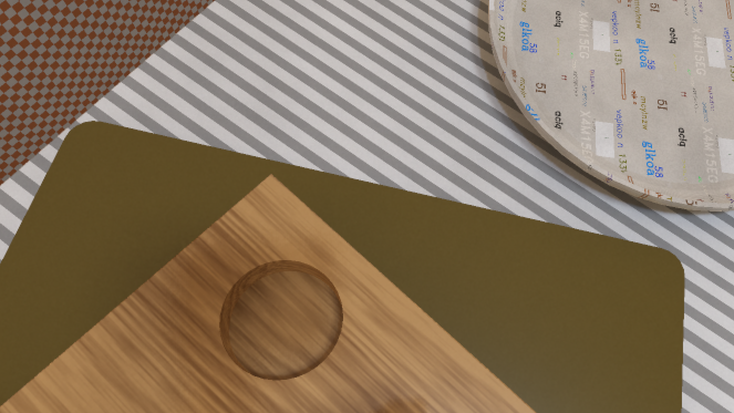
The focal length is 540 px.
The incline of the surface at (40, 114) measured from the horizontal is 90 degrees.
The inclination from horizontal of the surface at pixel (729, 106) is 0 degrees.
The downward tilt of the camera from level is 67 degrees.
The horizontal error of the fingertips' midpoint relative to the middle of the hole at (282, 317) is 3 inches.
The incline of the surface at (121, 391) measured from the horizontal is 0 degrees.
